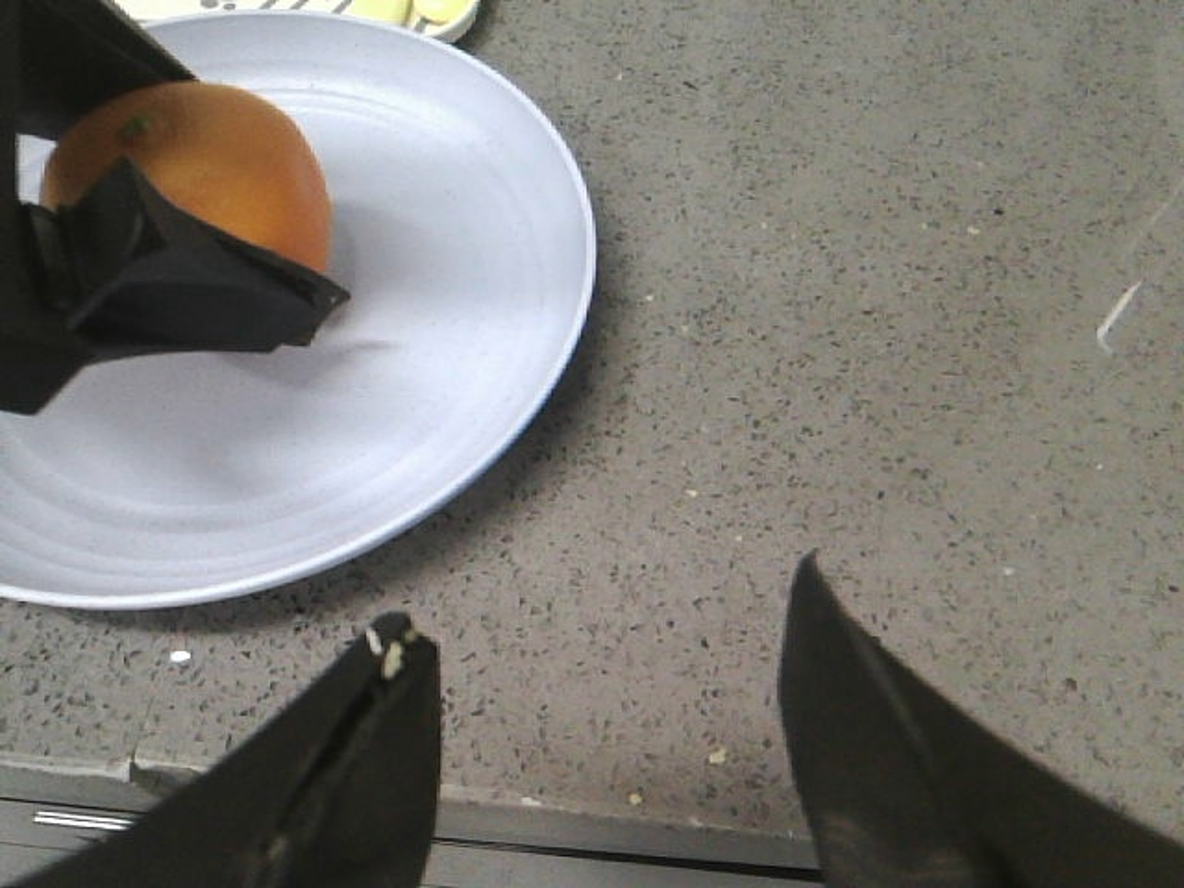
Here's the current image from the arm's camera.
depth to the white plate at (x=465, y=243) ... 30.7 cm.
